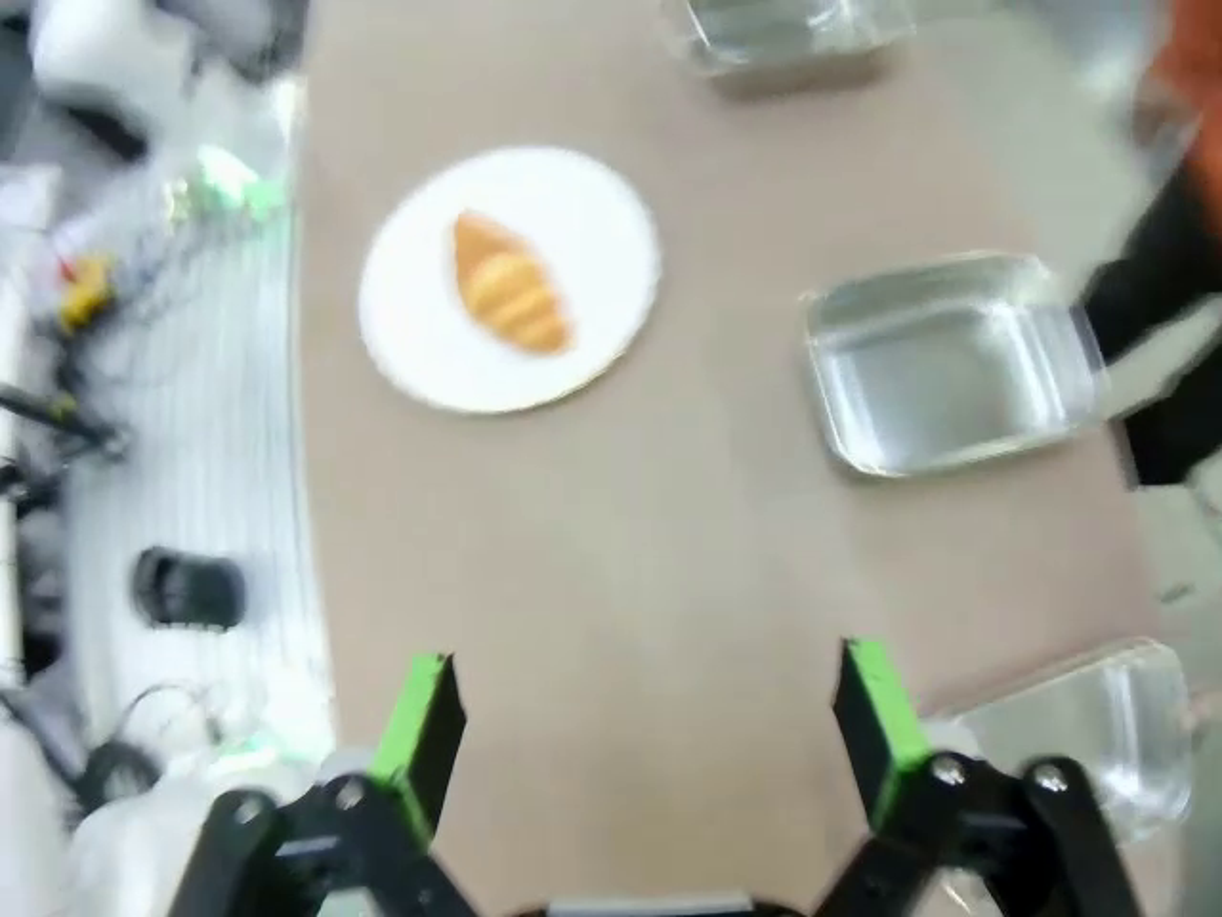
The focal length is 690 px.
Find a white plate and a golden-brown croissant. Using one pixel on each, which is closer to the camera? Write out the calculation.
White plate: pixel (579, 214), depth ≈ 50.1 cm
Golden-brown croissant: pixel (506, 291), depth ≈ 45.2 cm
Compare the depths: 45.2 < 50.1
Closer to the camera: golden-brown croissant
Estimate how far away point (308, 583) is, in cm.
63.0
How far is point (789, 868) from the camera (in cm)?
38.0
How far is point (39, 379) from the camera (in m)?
0.719
